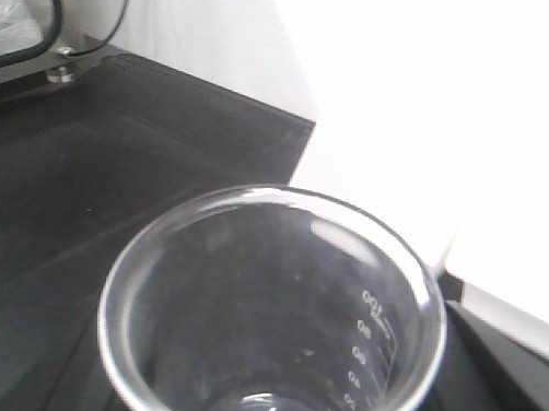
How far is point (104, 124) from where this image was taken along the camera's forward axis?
0.82 meters

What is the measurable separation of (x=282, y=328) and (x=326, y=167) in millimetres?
408

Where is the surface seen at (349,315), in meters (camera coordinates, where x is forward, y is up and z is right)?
(0.113, -0.023, 0.016)

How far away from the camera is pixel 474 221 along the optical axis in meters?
0.45

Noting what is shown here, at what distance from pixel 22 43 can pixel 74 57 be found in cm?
8.2

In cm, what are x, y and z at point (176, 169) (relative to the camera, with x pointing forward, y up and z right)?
(70.7, 4.6, -12.9)

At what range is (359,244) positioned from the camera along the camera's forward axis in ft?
0.35

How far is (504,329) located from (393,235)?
14.21 inches

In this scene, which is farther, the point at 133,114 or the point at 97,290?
the point at 133,114

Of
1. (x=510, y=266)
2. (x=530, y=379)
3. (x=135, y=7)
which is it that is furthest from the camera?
(x=135, y=7)

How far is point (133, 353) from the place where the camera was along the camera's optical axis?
0.09m

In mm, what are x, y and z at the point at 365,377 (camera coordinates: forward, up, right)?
(111, -35, 19)

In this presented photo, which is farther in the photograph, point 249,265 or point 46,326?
point 46,326

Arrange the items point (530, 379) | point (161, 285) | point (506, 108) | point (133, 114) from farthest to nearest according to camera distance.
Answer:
point (133, 114) > point (506, 108) > point (161, 285) > point (530, 379)

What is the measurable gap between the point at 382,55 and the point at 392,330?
24.09 inches

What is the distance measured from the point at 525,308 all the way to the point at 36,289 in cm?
42.8

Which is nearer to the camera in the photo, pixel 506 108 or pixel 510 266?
pixel 510 266

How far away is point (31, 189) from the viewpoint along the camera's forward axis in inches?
26.01

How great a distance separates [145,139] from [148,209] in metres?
0.18

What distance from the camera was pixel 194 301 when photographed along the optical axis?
0.11 m

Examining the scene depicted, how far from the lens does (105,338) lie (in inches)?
3.47

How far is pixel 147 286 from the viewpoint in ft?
0.34

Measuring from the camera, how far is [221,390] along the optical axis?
12.2 centimetres
